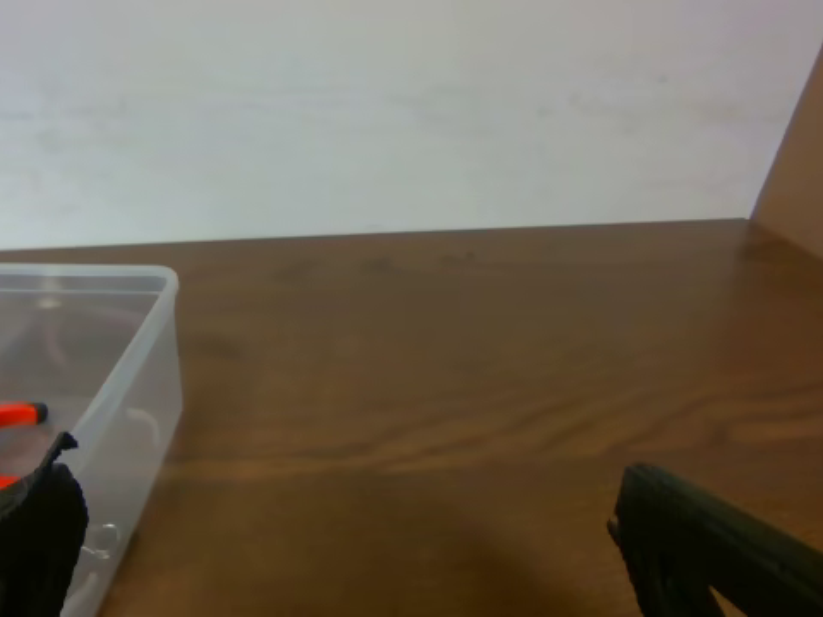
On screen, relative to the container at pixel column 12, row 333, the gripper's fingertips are lower.
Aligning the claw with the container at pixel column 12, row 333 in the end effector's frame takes 0.23m to the left and 0.10m down.
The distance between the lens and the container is 0.38m.
